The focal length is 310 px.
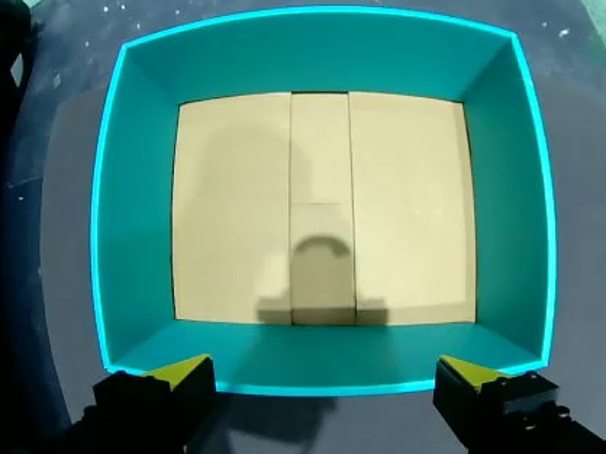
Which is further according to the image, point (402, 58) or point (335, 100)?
point (335, 100)

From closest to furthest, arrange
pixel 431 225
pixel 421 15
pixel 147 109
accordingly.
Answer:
pixel 421 15 < pixel 147 109 < pixel 431 225

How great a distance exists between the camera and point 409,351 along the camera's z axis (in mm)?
238

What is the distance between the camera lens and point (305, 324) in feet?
1.058

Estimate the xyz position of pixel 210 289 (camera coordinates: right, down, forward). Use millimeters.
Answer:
(-106, 69, 335)

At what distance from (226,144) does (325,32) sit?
0.169 metres

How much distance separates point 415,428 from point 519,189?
308 millimetres

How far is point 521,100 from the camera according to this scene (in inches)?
7.95

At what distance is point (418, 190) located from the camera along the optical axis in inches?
12.72

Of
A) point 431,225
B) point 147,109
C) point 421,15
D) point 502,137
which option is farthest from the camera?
point 431,225

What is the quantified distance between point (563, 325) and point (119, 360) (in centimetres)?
52.9

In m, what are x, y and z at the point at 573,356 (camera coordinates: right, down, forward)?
(0.394, 0.185, 0.289)

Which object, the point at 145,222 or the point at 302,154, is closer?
the point at 145,222

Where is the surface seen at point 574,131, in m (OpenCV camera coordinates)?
(0.399, -0.158, 0.309)

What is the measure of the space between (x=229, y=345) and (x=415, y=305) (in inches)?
7.90

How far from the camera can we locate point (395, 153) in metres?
0.327

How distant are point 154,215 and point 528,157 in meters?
0.369

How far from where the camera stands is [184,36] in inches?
8.95

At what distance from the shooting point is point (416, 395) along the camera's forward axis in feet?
1.017

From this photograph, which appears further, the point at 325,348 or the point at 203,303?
the point at 203,303

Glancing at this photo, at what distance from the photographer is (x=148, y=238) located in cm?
29.5

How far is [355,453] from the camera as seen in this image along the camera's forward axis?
31.1 cm

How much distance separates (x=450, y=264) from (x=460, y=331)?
78 millimetres
